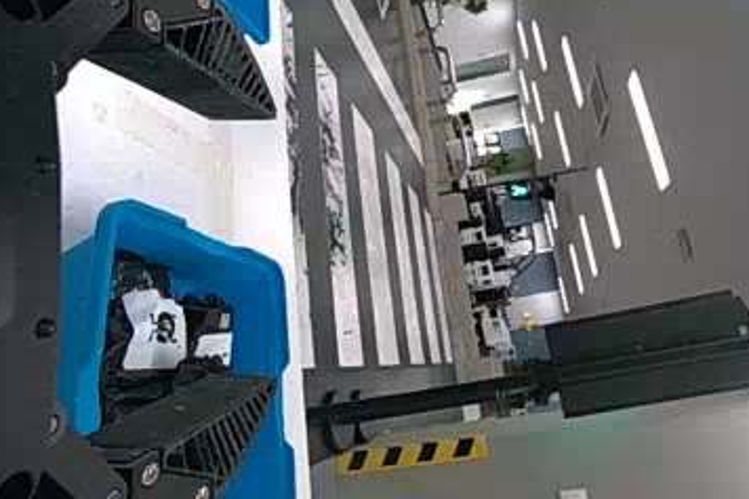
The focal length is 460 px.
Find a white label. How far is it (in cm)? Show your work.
Pixel: (158, 346)
Endpoints: (154, 291), (154, 367)
Span in pixels = 367 - 291 = 76 px
True span ≈ 6.0 cm
Distance from the camera = focal length × true span / span in pixels = 460 × 6.0 / 76 = 36.3 cm
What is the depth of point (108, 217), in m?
0.32
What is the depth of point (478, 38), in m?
7.47
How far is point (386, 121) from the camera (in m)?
5.21
